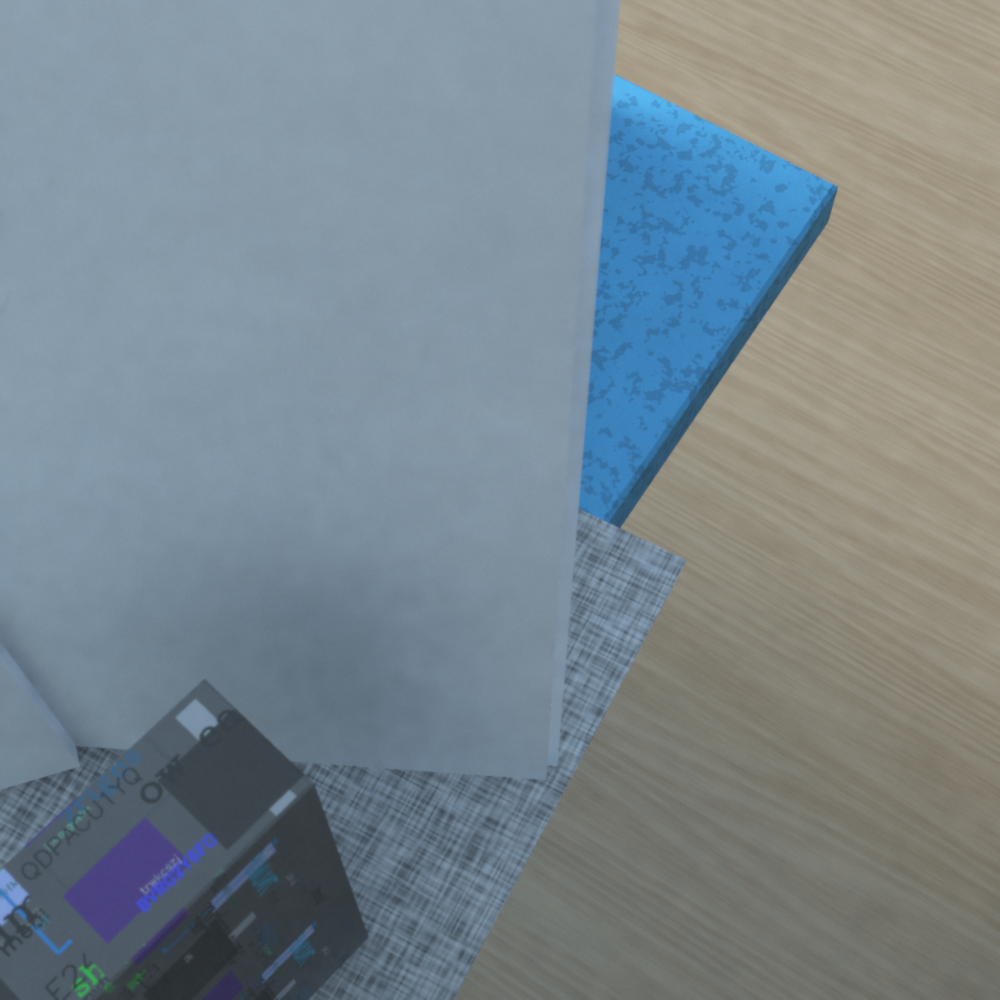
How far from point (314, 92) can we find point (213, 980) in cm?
27.7

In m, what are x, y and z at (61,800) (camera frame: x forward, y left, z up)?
(0.608, 0.152, -0.104)

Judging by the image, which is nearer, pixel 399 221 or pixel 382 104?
pixel 382 104

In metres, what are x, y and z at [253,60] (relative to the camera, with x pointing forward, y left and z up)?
(0.272, 0.038, 0.068)

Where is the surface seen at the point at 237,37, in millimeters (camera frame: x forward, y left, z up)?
(267, 40, 71)

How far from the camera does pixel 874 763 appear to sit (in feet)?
4.101

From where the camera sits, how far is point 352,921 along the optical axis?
552 mm

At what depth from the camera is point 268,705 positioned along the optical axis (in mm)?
559

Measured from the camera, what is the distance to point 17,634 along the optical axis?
1.696 ft

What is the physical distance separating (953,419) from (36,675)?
96.8 cm

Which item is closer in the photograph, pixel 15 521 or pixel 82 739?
pixel 15 521

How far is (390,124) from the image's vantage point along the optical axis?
284mm

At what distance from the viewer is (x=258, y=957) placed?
1.611 ft

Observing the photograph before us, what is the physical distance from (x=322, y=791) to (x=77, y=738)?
0.286 feet

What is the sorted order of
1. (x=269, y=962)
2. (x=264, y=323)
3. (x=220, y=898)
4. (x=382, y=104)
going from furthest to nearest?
(x=269, y=962) > (x=220, y=898) > (x=264, y=323) > (x=382, y=104)

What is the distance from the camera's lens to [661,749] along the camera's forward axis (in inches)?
49.42

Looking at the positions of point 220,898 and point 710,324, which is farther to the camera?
point 710,324

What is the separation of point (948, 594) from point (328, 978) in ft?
2.723

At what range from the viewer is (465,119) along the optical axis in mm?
281

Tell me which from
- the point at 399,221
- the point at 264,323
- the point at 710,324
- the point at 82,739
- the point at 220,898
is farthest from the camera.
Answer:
the point at 710,324

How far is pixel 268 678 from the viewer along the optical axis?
0.535 m

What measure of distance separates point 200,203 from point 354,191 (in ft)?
0.094

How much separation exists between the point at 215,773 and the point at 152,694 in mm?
140
